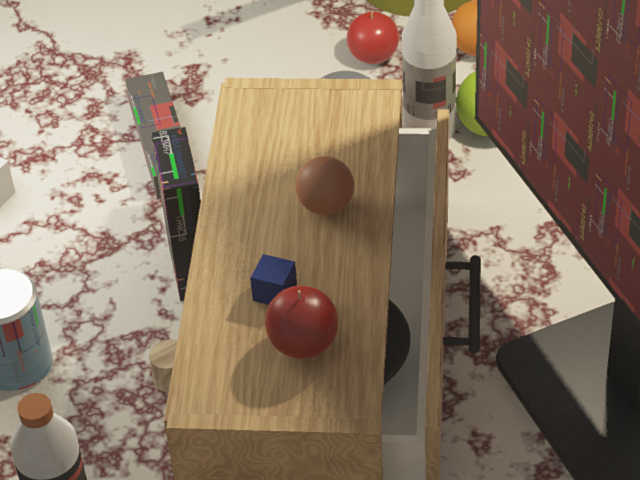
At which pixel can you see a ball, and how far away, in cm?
(324, 185), 165.9 cm

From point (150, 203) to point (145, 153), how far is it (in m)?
0.06

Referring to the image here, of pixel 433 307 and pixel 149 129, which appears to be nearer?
pixel 433 307

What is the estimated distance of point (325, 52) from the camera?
214.1 centimetres

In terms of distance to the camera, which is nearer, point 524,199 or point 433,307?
point 433,307

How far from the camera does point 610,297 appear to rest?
72.46 inches

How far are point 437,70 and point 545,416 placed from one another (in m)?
0.43

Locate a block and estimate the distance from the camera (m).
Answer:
(272, 278), 1.601 m

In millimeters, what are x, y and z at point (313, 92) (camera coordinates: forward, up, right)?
(1826, 153, -7)

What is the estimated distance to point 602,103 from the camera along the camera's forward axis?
153.7cm

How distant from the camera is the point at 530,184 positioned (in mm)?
1753

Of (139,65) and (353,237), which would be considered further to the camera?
(139,65)

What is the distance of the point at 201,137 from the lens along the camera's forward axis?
2044 millimetres

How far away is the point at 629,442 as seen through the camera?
5.563ft

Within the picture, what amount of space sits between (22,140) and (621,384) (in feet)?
2.51

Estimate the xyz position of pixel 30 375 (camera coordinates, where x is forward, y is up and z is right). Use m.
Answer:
(1.776, -0.137, -0.292)

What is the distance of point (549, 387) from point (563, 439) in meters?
0.07

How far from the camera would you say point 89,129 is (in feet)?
6.77

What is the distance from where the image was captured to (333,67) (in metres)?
2.12
